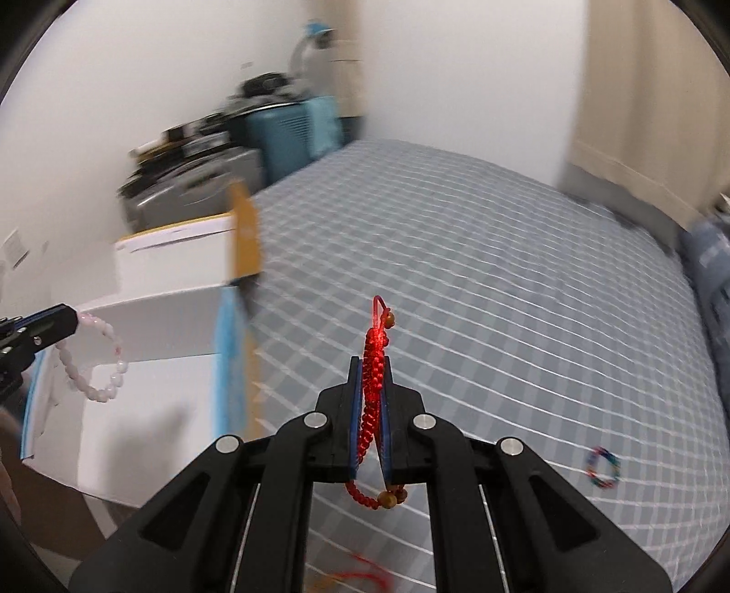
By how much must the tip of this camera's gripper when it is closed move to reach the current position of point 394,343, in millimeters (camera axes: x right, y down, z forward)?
(30, 28, 263)

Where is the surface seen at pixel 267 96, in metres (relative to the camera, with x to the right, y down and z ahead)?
(-0.371, -0.707, 0.752)

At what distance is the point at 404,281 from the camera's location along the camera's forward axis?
501 mm

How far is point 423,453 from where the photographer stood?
0.066 m

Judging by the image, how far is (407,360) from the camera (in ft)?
1.217

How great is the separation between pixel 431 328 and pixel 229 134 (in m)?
0.869

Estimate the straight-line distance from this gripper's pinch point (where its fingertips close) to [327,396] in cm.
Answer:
4.2

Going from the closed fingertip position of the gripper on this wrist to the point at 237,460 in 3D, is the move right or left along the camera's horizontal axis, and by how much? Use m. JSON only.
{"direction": "left", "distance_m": 0.035}

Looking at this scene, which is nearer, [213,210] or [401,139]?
[213,210]

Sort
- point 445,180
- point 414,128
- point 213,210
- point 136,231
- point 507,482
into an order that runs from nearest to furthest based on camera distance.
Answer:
point 507,482
point 136,231
point 213,210
point 445,180
point 414,128

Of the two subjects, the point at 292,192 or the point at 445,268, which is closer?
the point at 445,268

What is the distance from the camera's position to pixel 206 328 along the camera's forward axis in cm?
30.9

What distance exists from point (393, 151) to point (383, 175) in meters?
0.200

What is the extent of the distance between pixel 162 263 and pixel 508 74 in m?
1.148

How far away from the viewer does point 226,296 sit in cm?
26.7

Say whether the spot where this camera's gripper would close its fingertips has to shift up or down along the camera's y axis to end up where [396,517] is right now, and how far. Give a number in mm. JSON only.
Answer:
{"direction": "down", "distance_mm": 184}

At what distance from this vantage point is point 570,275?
0.542m

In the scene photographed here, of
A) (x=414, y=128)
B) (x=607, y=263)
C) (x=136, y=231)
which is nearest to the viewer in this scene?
(x=136, y=231)

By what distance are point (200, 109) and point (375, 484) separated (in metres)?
1.150

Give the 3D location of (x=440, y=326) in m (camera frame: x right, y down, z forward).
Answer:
(0.103, 0.044, 0.422)

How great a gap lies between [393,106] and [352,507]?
1226 mm

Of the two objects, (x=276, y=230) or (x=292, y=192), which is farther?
(x=292, y=192)

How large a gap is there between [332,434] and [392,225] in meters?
0.614

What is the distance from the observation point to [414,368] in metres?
0.361

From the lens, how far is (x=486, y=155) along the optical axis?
2.929 ft

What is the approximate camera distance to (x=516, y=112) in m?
0.731

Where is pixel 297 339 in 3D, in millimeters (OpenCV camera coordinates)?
(-106, 59, 387)
